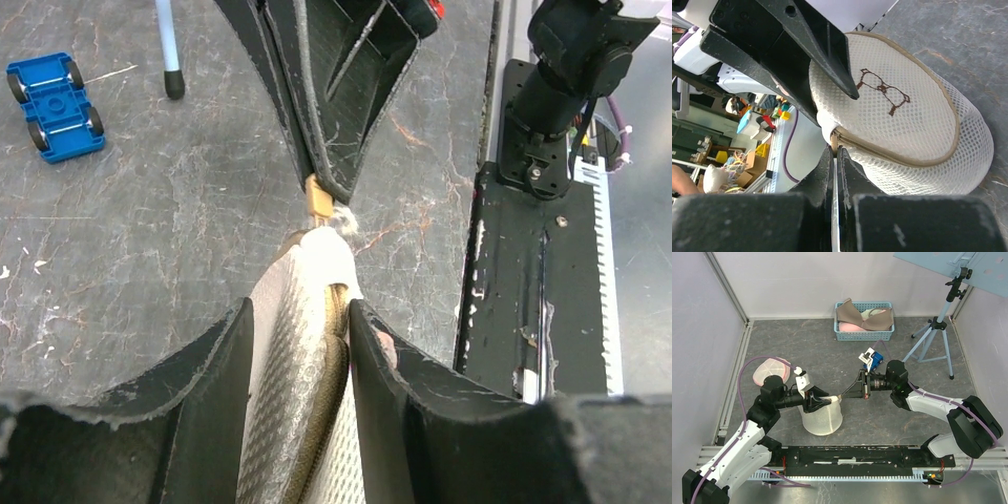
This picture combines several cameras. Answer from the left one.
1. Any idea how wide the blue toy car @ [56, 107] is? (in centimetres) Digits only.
5.6
